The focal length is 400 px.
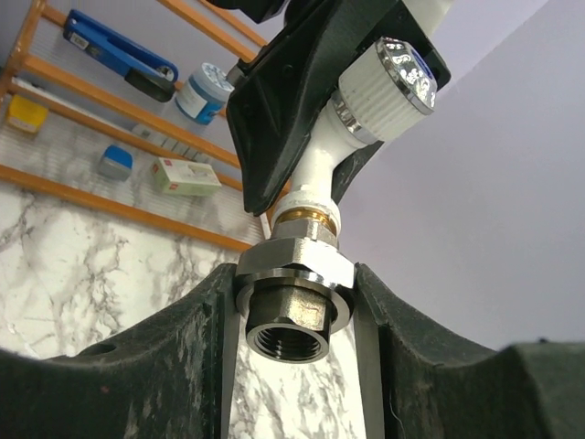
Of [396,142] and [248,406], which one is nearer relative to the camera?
[248,406]

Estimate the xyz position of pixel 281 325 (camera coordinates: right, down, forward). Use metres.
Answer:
(-0.003, 0.030, 0.114)

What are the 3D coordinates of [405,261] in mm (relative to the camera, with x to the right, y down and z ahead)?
(235, 87, 814)

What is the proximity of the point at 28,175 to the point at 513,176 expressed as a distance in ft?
2.49

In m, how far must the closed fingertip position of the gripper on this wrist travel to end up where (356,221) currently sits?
0.82

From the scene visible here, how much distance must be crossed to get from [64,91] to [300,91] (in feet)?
1.86

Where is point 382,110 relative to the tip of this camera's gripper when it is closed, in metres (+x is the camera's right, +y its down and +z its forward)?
(0.035, -0.064, 0.009)

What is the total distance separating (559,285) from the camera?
0.59 metres

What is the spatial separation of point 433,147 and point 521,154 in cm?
19.1

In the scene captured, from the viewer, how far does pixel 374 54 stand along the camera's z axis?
158 millimetres

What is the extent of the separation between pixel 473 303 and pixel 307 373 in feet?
1.03

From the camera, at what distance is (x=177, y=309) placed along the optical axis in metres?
0.10

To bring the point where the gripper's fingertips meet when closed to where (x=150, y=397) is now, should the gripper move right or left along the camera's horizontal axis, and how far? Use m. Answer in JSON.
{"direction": "left", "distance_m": 0.025}

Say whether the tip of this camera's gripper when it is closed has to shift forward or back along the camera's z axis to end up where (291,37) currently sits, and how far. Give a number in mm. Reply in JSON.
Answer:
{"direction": "forward", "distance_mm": 46}

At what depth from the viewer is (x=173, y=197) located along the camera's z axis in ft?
2.32

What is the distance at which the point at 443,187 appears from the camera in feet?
2.63

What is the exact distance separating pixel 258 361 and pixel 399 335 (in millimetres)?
576

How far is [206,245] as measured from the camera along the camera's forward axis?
697 mm

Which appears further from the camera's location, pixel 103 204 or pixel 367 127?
pixel 103 204

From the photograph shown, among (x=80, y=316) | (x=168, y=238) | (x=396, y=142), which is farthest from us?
(x=396, y=142)

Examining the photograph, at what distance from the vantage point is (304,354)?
125 mm

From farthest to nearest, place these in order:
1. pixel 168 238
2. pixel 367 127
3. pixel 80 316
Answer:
pixel 168 238
pixel 80 316
pixel 367 127

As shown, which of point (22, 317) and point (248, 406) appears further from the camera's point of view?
point (248, 406)

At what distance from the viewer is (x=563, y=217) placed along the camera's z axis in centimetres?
61.3

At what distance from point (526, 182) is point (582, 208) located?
0.341 ft

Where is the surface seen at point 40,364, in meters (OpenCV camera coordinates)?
(-0.027, 0.015, 0.043)

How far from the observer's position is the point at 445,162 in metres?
0.82
